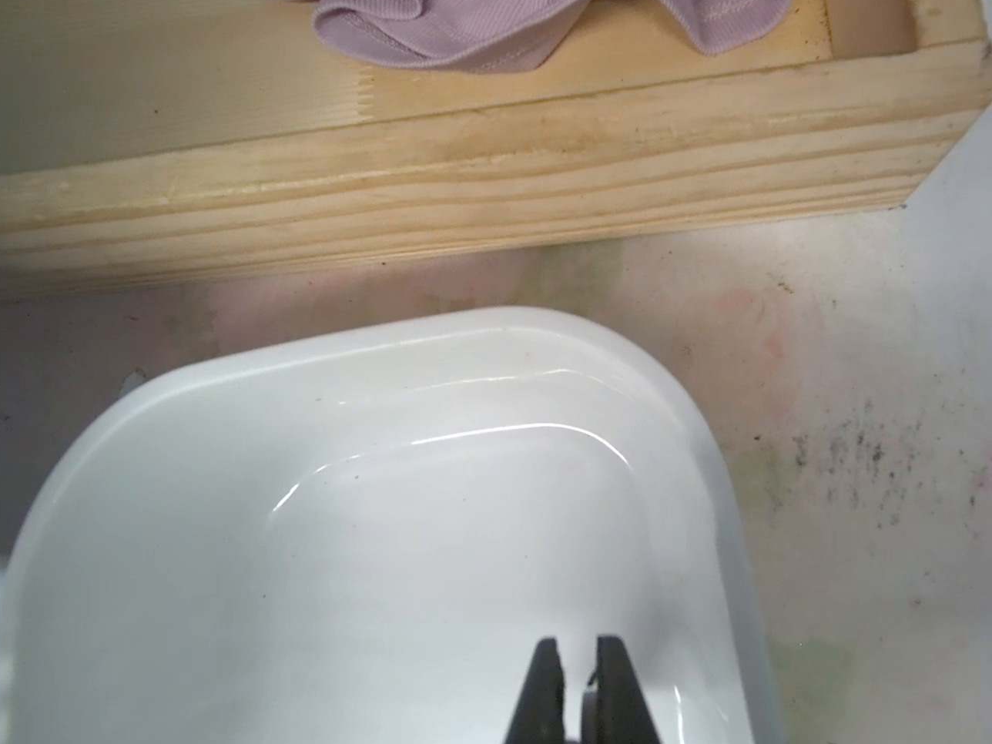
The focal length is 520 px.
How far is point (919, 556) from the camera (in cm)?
15.5
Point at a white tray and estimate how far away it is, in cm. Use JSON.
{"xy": [312, 540], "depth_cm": 17.0}
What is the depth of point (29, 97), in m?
0.23
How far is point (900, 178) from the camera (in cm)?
15.7
